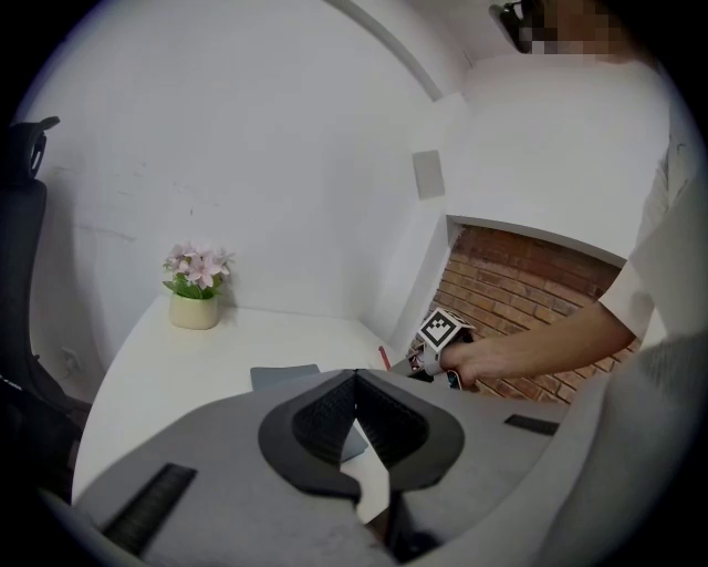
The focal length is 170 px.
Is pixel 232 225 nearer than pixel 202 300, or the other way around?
pixel 202 300

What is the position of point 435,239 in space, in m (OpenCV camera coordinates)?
(0.398, -0.223, 0.777)

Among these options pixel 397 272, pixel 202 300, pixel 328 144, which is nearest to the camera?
pixel 202 300

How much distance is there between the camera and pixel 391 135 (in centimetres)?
62.1

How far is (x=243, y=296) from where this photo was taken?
1.672 ft

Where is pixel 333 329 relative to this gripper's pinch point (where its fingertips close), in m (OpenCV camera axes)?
(-0.098, 0.129, 0.542)

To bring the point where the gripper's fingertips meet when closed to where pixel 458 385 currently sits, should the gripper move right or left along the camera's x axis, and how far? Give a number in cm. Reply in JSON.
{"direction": "right", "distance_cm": 17.1}

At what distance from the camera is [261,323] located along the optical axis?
0.483 metres

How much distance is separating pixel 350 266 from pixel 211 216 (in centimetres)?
54.4

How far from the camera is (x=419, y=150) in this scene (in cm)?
67.2

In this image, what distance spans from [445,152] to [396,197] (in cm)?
34.0

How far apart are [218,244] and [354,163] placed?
0.573m

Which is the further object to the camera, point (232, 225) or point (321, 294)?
point (321, 294)

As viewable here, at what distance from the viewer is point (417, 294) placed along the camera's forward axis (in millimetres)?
829

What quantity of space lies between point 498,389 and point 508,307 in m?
0.373

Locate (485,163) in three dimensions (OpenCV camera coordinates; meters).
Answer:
(0.667, -0.625, 0.620)

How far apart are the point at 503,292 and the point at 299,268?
90.6 cm

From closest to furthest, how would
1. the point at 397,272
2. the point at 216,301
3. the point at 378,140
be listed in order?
the point at 216,301, the point at 378,140, the point at 397,272

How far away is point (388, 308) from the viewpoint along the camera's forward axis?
0.857m

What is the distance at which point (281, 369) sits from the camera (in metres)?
0.326

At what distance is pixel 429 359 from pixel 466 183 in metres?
0.895

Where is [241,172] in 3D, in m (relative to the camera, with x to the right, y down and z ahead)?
(-0.345, -0.338, 0.390)

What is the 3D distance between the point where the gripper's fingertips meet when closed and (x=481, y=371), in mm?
249

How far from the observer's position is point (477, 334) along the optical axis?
677mm

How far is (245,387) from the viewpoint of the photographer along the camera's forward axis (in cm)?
25.5

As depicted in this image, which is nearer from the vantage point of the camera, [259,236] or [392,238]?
[259,236]

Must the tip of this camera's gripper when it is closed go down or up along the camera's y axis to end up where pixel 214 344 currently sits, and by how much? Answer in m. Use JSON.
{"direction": "down", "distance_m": 0.089}
